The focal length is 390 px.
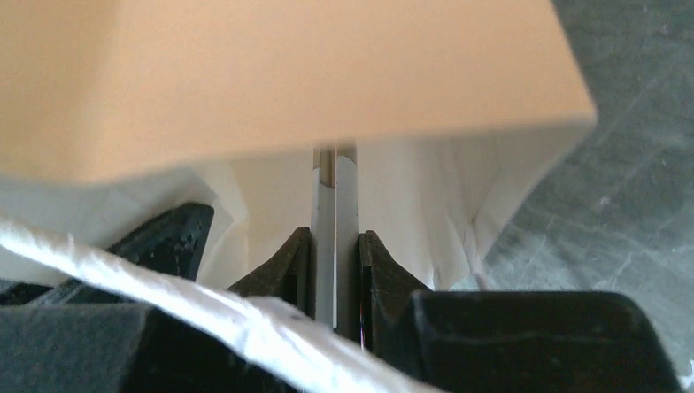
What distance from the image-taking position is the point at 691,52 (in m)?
0.100

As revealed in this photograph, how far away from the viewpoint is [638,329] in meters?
0.032

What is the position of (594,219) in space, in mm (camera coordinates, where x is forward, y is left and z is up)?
(147, -96, -9)

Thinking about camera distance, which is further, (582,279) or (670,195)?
(582,279)

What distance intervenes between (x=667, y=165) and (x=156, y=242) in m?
0.169

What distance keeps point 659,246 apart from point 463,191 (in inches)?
3.83

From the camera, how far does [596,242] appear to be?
15.0 cm

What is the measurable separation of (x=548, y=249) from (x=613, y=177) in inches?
2.08

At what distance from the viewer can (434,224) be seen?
0.234 m

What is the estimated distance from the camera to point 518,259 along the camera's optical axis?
0.199 m

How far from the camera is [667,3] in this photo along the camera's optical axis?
101mm

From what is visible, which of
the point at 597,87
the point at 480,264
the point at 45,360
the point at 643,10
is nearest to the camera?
the point at 45,360

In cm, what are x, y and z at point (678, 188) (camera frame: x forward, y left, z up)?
(11.4, -10.1, 0.3)

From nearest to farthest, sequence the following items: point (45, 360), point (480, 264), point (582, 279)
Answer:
1. point (45, 360)
2. point (582, 279)
3. point (480, 264)

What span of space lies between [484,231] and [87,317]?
0.688ft

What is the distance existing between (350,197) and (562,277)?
110mm

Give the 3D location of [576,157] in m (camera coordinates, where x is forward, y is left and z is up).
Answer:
(0.145, -0.088, 0.015)

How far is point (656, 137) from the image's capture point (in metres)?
0.116

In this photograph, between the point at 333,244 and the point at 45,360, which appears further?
the point at 333,244

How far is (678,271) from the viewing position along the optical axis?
12.3 centimetres

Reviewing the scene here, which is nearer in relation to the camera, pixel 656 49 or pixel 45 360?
pixel 45 360

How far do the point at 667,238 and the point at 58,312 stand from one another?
0.158 metres

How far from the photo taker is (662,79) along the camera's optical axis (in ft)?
0.356
